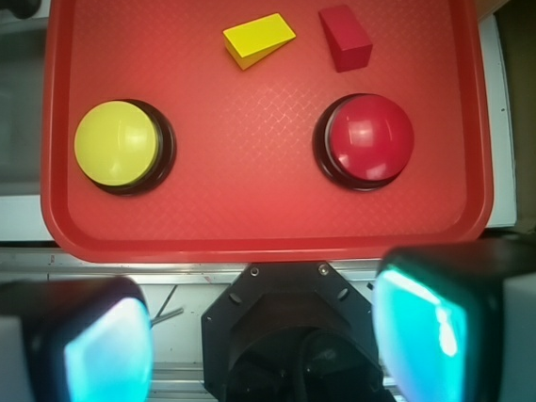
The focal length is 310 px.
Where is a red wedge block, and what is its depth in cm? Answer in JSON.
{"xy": [345, 39], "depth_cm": 27.2}
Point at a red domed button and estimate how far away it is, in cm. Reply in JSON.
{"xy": [366, 140], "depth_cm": 25.5}
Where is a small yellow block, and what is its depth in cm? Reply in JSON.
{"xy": [259, 39], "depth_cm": 27.2}
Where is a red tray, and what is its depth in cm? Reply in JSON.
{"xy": [263, 226], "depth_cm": 28.3}
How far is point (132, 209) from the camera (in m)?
0.281
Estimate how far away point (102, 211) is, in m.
0.281
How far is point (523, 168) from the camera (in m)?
0.297
